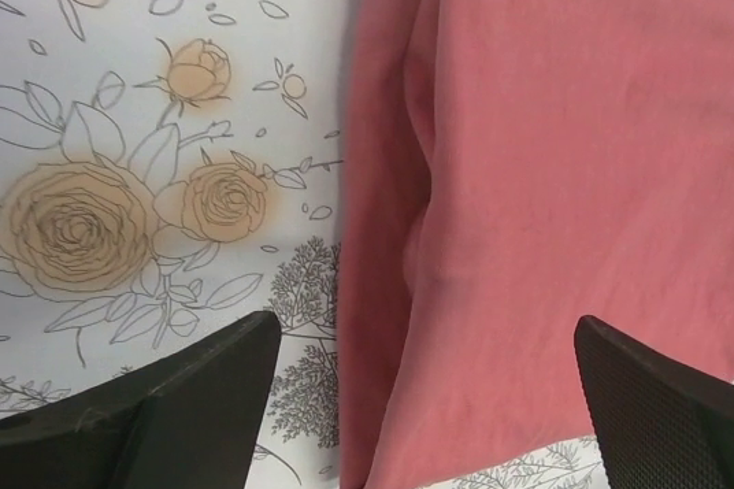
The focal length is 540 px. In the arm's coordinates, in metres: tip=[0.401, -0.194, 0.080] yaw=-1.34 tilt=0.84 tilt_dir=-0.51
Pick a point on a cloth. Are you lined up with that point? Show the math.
Cloth: pixel (579, 107)
Spot straight below the gripper: (320, 268)
Gap right in the picture ≈ 0.091 m
Gap up in the picture ≈ 0.057 m
Picture right, in the arm's axes = (cos(yaw), sin(yaw)) = (cos(-1.34), sin(-1.34)) = (0.229, -0.973)
Picture up, in the arm's axes = (-sin(yaw), cos(yaw)) = (0.973, 0.229)
Move = gap right · picture right + gap up · picture up = 0.091 · (0.229, -0.973) + 0.057 · (0.973, 0.229) = (0.076, -0.075) m
Goal = tip + move = (0.401, -0.194) + (0.076, -0.075) = (0.477, -0.269) m
Length of the move = √(0.076² + (-0.075)²) = 0.107 m
Lined up (within 0.02 m)? 0.107 ≥ 0.02, so no
